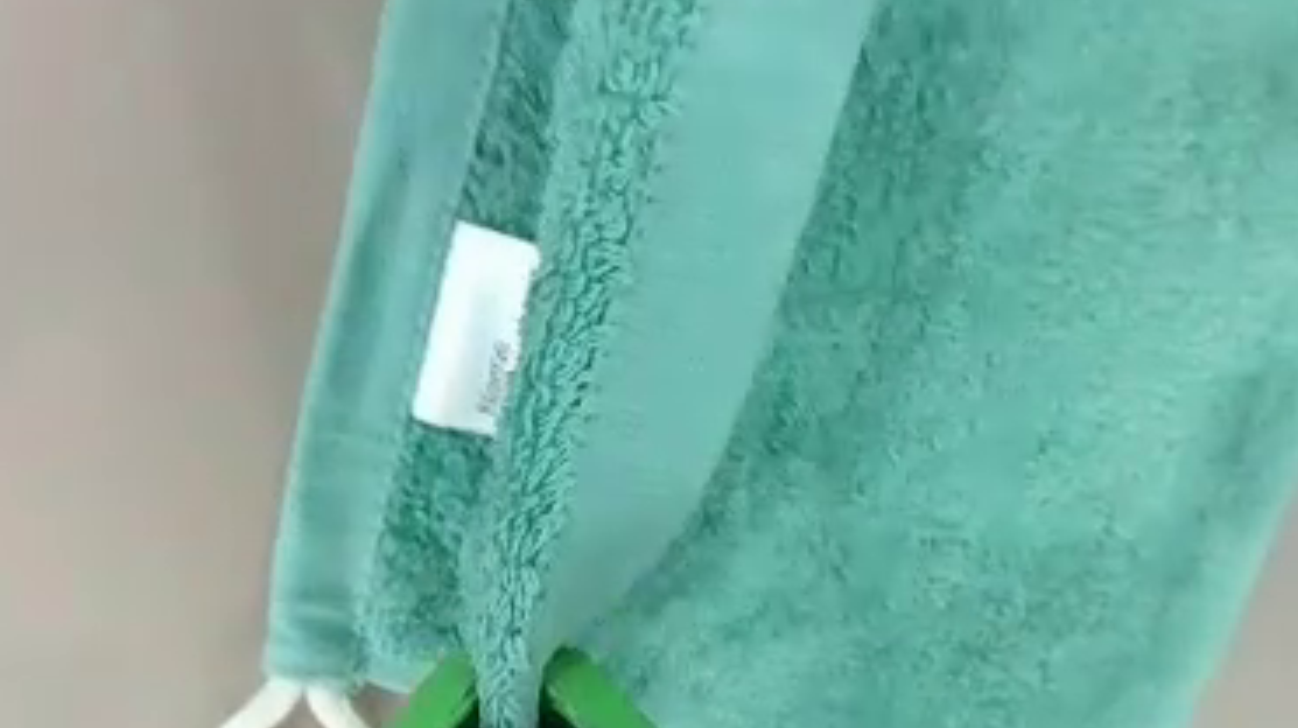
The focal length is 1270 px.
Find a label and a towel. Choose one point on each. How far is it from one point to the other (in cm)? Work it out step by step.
Label: at (481, 327), depth ~ 18.3 cm
Towel: at (977, 204), depth ~ 17.5 cm
Offset across the image ~ 7.4 cm
Depth offset = 18.3 - 17.5 = 0.8 cm
Distance = sqrt(offset across the image**2 + depth offset**2) = sqrt(7.4**2 + 0.8**2) = 7.4 cm
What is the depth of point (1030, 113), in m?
0.171
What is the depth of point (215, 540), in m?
0.211
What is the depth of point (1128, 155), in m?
0.172
